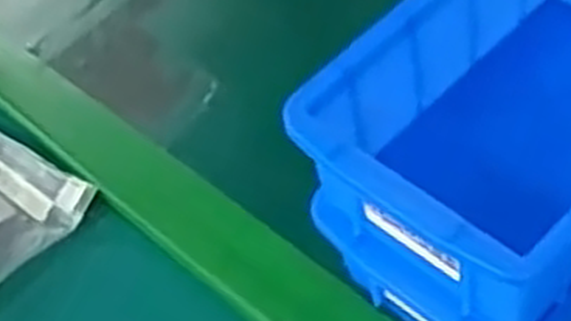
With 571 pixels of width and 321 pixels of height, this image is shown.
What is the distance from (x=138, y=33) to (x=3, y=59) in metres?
0.062

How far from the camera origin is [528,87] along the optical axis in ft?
1.236

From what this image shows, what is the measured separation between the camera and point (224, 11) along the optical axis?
50.5cm

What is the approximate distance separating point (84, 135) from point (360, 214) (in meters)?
0.165

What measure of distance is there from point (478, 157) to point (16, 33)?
0.252 meters

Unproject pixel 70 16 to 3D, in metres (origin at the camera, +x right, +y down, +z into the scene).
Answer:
(-0.101, -0.068, 0.509)

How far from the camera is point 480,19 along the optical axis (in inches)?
14.72

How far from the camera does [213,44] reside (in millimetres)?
495

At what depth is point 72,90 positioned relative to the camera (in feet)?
1.589

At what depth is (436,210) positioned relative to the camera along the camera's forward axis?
0.991 ft

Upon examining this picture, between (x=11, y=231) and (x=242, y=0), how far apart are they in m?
0.151

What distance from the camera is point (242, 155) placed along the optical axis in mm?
454

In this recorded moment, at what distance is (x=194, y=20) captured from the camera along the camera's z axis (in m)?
0.501

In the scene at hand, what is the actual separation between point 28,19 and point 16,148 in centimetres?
7.3

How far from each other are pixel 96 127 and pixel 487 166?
0.624ft

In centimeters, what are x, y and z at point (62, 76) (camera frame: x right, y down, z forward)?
(-10.1, -3.8, 49.1)

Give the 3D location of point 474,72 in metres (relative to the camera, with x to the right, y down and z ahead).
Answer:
(0.069, -0.032, 0.386)

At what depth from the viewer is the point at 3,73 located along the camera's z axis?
0.490 metres
